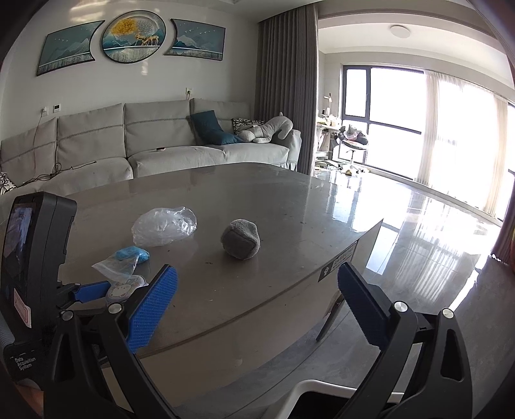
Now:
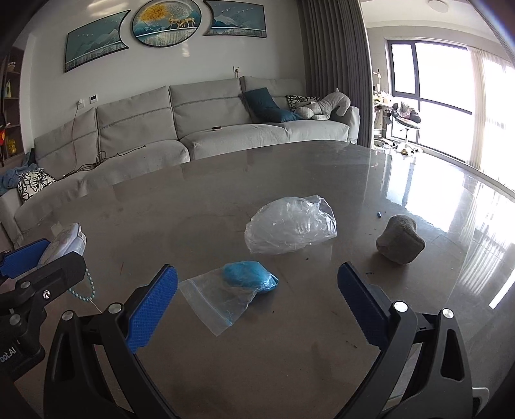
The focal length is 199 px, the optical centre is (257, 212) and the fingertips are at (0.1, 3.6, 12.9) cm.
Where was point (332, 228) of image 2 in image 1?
[185, 229]
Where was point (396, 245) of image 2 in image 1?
[226, 242]
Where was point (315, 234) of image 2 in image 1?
[170, 232]
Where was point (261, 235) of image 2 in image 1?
[137, 231]
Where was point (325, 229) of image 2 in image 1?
[179, 229]
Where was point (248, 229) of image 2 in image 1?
[132, 228]
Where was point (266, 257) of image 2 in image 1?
[143, 249]
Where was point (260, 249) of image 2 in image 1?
[140, 242]
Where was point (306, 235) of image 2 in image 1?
[163, 232]
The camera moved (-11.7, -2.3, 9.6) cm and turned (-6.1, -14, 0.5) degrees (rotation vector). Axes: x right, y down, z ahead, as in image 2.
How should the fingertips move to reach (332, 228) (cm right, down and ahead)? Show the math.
Same point in image 1: (185, 229)
Lens distortion: too large to triangulate
Depth ≈ 20.7 cm
Right of the camera ≈ 8.3 cm
Down from the camera ≈ 1.9 cm
From the fingertips = (right, down, depth) - fingertips = (8.3, 1.9, 20.7) - (0.1, 3.6, 12.9) = (8.2, -1.7, 7.8) cm
Between the fingers? no
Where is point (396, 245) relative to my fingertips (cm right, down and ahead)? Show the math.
Same point in image 1: (226, 242)
Lens distortion: too large to triangulate
Depth ≈ 16.5 cm
Right of the camera ≈ 14.3 cm
Down from the camera ≈ 3.5 cm
From the fingertips = (right, down, depth) - fingertips = (14.3, 3.5, 16.5) - (0.1, 3.6, 12.9) = (14.2, -0.1, 3.6) cm
Between the fingers? no
